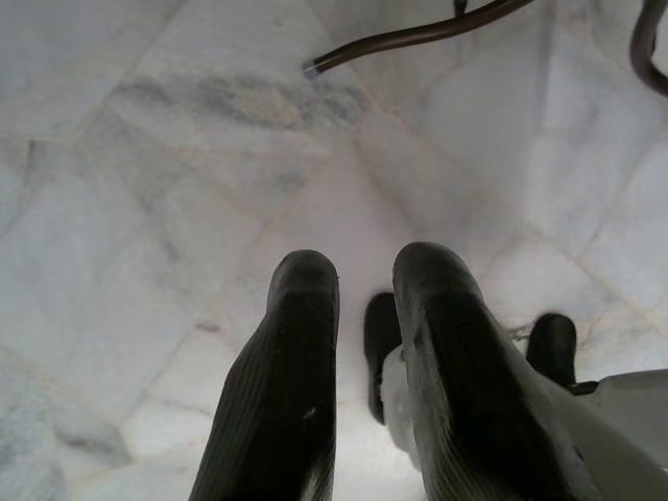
[request] i need the depth for the point at (606, 239)
Answer in a sentence.
[reply] The point at (606, 239) sits about 65.8 centimeters away.
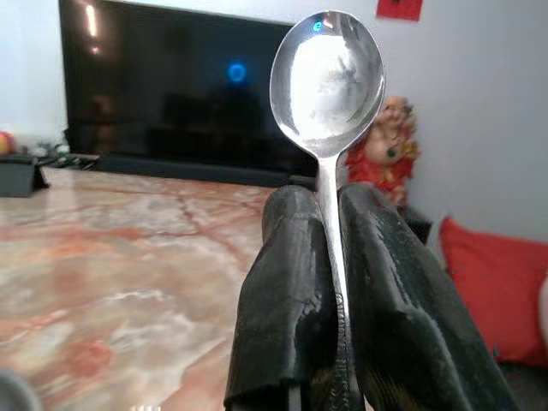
[request] i need the depth for the spoon at (328, 77)
Answer in a sentence.
[reply] The spoon at (328, 77) sits about 12.0 centimeters away.
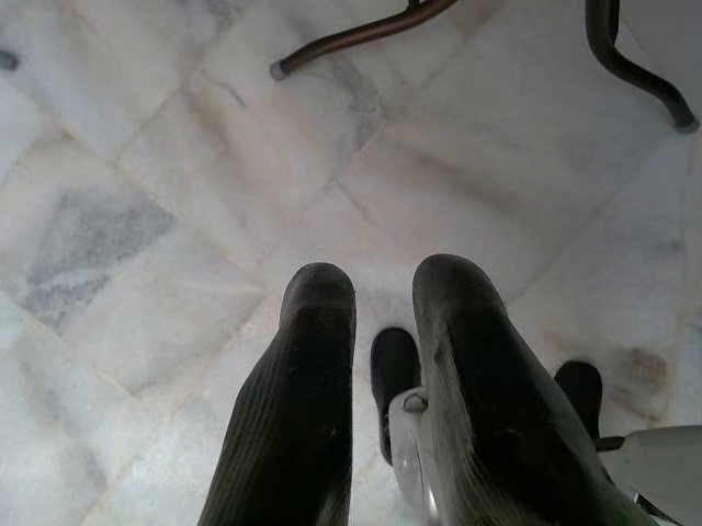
[request] i need the depth for the pale marble floor at (143, 219)
Answer in a sentence.
[reply] The pale marble floor at (143, 219) sits about 66.8 centimeters away.
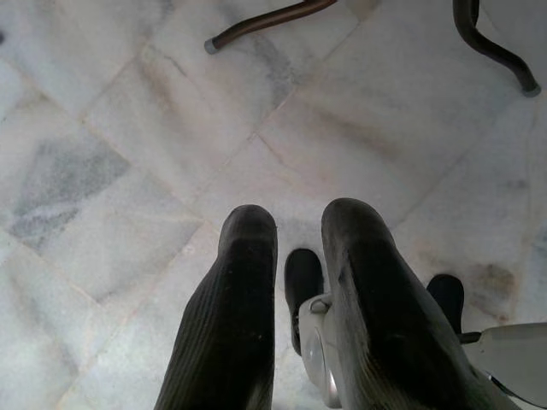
[request] i need the depth for the floor at (128, 155)
Answer in a sentence.
[reply] The floor at (128, 155) sits about 66.1 centimeters away.
